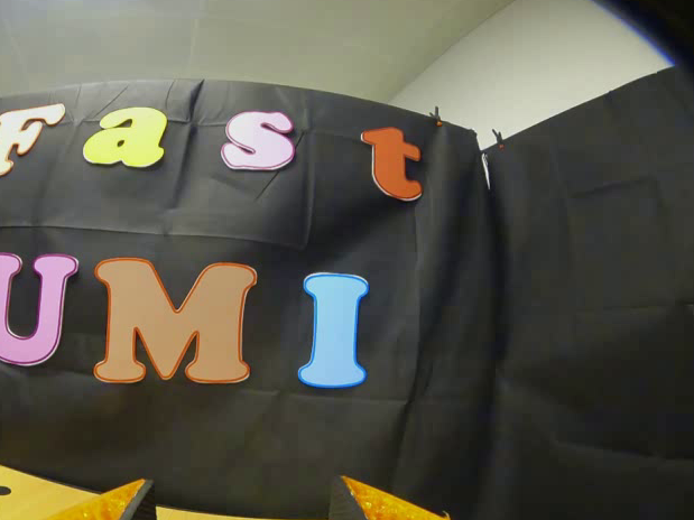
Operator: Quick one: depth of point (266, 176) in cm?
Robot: 94.8cm
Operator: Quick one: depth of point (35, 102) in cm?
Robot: 89.0cm
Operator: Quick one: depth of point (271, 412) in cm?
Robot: 72.0cm
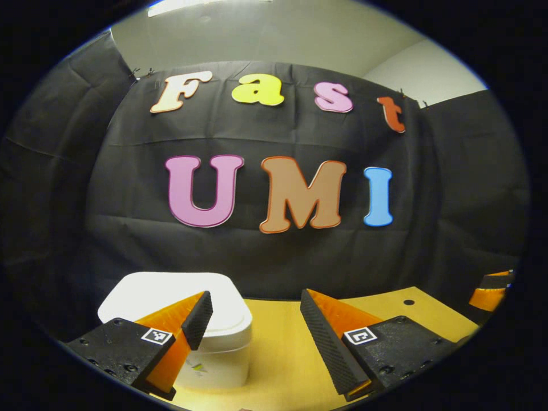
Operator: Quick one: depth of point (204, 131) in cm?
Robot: 61.9cm
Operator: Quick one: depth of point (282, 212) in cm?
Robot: 63.8cm
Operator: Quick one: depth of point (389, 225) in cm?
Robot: 65.4cm
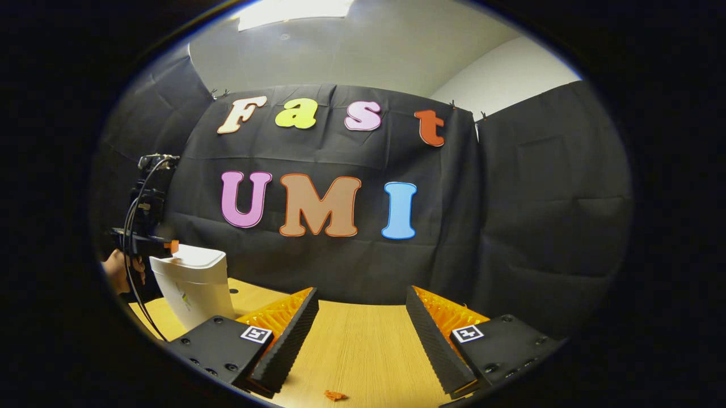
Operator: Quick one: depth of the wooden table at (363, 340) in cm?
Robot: 46.9cm
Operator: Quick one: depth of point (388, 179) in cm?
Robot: 85.5cm
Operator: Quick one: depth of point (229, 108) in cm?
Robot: 86.0cm
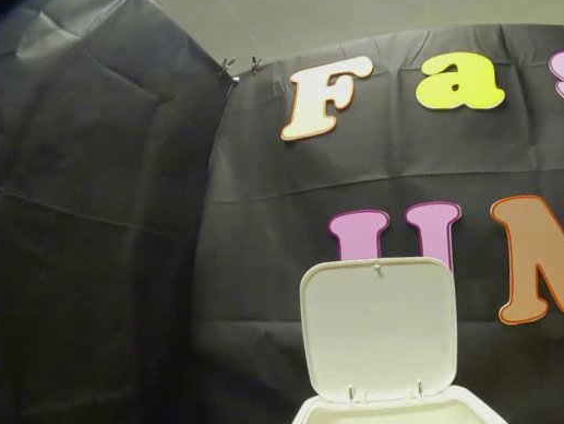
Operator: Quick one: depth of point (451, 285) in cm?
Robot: 36.0cm
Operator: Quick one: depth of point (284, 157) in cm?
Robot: 96.6cm
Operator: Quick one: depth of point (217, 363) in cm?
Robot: 84.8cm
